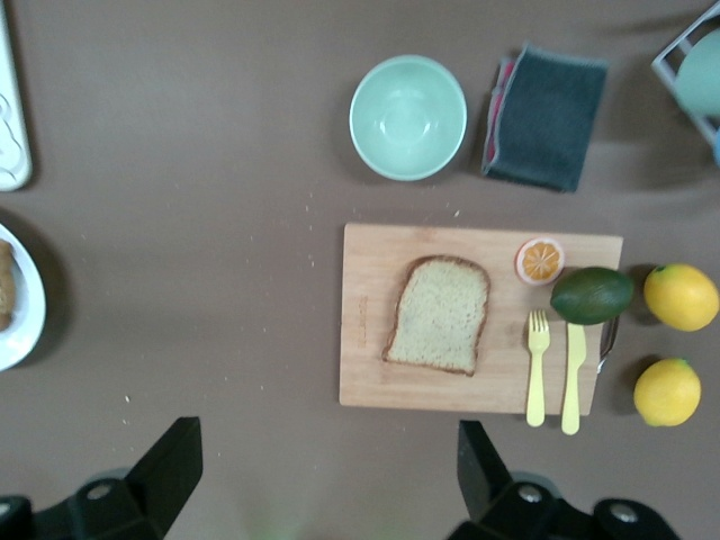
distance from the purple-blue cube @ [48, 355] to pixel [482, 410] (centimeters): not in the image
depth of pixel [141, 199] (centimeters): 52.8
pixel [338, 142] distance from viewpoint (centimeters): 50.6
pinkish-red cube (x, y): pinkish-red cube not visible
